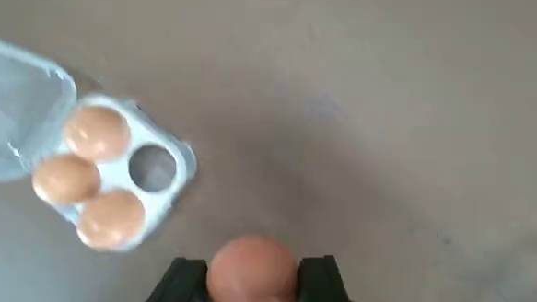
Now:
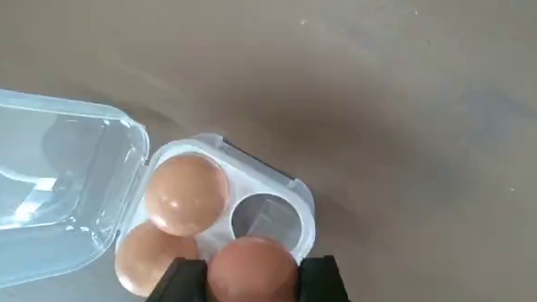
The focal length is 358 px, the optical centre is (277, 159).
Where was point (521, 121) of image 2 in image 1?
[341, 122]
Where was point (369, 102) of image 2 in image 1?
[242, 94]
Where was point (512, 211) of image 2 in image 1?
[333, 186]
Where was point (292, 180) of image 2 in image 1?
[179, 140]
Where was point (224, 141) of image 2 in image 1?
[136, 106]
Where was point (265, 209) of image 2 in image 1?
[160, 163]
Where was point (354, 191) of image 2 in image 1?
[226, 158]
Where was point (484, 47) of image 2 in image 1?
[319, 67]
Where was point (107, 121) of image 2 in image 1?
[47, 73]
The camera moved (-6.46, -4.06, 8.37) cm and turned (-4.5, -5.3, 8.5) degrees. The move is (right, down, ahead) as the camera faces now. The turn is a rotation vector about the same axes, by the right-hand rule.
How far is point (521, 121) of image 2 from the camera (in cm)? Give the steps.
In image 1: (341, 122)
Lens distortion: small
With the camera's turn undone = (341, 122) rotated by (4.5, 5.3, -8.5) degrees = (368, 80)
Shift in x = 368 - 521 = -153 px
Pixels from centre = 368 - 277 = 91 px
Depth = (focal length × move right - pixels from centre × move ahead) / shift = (358 × (-6.46) - 91 × 8.37) / (-153) = (-2312.68 - 761.67) / (-153) = -3074.35 / (-153) = 20.1 cm
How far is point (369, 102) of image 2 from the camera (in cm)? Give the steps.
In image 1: (242, 94)
Lens distortion: small
With the camera's turn undone = (242, 94) rotated by (4.5, 5.3, -8.5) degrees = (263, 69)
Shift in x = 263 - 369 = -106 px
Pixels from centre = 263 - 277 = -14 px
Depth = (focal length × move right - pixels from centre × move ahead) / shift = (358 × (-6.46) - (-14) × 8.37) / (-106) = (-2312.68 - (-117.18)) / (-106) = -2195.5 / (-106) = 20.7 cm
